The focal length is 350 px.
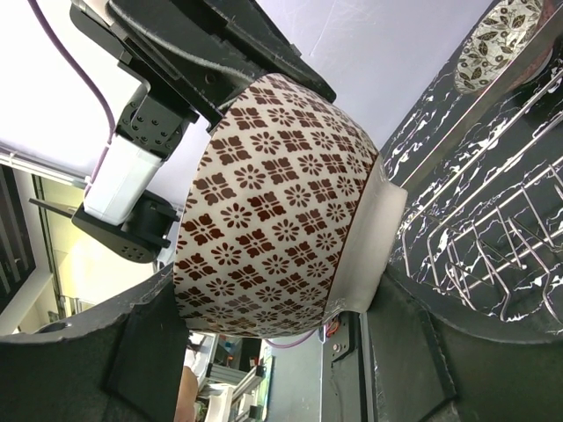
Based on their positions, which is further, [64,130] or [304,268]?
[64,130]

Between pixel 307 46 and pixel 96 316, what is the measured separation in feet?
2.099

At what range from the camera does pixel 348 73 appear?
2.107ft

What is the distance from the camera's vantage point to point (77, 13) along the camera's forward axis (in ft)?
0.835

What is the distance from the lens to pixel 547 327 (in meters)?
0.283

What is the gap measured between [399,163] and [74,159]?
76.8 centimetres

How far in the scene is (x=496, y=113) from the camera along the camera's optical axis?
42.4 centimetres

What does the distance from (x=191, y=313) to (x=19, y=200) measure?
3.542m

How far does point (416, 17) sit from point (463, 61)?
18.0 centimetres

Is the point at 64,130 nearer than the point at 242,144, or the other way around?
the point at 242,144

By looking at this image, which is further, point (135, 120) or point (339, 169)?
point (135, 120)

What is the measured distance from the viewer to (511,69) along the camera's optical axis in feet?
0.853

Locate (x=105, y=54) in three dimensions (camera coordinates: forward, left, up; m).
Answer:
(0.645, 0.341, 0.303)

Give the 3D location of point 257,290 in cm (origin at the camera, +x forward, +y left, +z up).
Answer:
(10.0, 0.8, -2.2)

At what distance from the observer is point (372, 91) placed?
0.662 m

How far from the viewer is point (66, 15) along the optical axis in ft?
1.979

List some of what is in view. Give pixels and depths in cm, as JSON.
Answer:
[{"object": "dark leaf-patterned bowl", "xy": [503, 34], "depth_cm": 41.4}]

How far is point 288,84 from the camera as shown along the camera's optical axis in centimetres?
12.5
